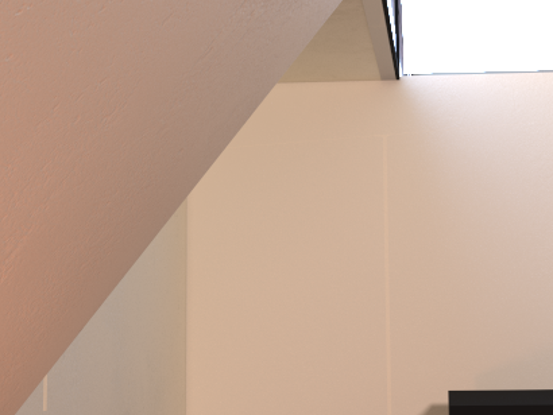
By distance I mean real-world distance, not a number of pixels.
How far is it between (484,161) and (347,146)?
51 cm

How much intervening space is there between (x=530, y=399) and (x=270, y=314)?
126cm

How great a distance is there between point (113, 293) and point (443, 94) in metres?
1.59

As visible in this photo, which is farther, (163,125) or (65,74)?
(163,125)

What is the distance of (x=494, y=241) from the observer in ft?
14.2

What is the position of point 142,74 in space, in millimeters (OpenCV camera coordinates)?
(-161, -160, 1460)

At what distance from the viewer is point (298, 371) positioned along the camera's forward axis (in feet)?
14.4

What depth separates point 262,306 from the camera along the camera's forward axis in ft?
14.5

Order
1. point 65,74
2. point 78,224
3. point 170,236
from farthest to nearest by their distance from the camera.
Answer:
point 170,236, point 78,224, point 65,74

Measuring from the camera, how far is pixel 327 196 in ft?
14.6

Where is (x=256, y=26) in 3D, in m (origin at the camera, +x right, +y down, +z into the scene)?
(-0.03, -0.26, 1.72)

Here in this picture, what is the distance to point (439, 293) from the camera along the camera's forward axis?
434 cm

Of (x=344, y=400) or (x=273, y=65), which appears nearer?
(x=273, y=65)

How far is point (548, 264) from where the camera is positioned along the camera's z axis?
430 cm

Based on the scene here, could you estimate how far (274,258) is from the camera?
444cm

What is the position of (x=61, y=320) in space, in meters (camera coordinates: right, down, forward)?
(-0.33, 0.17, 1.87)

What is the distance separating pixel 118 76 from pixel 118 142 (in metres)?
0.17

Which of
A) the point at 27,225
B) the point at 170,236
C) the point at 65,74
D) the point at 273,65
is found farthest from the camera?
the point at 170,236

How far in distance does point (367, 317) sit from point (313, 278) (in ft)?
0.81

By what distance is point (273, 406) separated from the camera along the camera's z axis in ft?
14.4

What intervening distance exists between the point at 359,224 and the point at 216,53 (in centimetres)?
281

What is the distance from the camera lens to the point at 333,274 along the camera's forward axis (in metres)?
4.41

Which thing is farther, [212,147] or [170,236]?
[170,236]
